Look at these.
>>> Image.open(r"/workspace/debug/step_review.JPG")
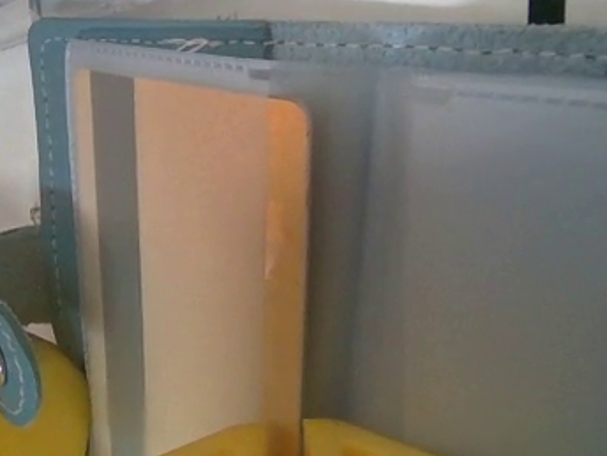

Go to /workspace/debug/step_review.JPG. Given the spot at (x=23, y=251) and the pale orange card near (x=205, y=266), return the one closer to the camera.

pale orange card near (x=205, y=266)

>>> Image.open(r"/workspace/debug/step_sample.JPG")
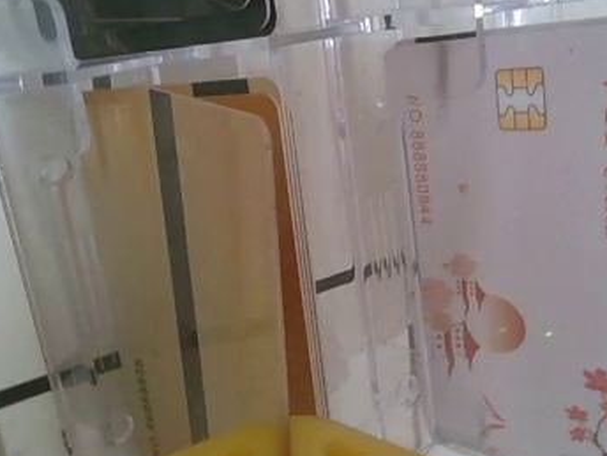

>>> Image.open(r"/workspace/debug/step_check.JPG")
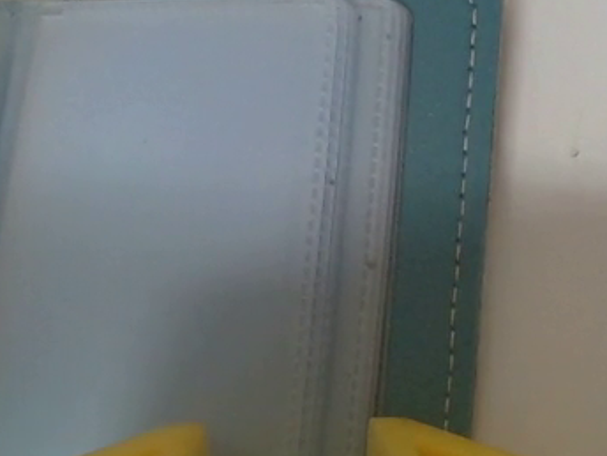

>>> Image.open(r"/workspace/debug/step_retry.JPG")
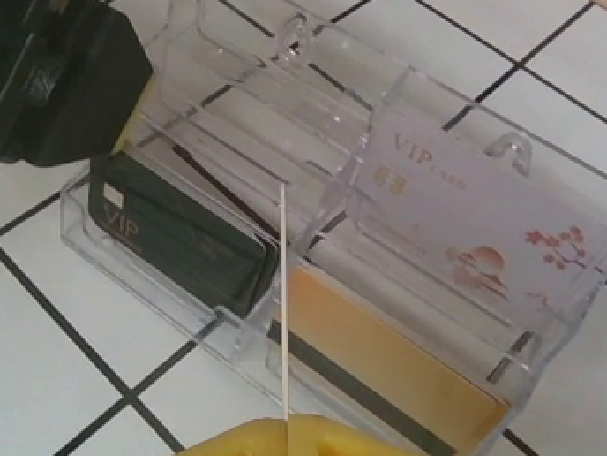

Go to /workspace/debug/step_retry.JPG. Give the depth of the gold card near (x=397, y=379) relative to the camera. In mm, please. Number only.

273

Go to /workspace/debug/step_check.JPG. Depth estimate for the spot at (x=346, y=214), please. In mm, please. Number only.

93

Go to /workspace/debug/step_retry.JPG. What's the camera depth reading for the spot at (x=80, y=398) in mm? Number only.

273

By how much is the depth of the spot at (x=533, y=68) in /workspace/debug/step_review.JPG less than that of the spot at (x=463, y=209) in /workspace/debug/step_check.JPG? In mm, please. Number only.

28

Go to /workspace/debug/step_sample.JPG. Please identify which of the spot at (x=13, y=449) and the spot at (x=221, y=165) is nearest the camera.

spot at (x=221, y=165)

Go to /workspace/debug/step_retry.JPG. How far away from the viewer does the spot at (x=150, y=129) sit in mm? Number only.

356

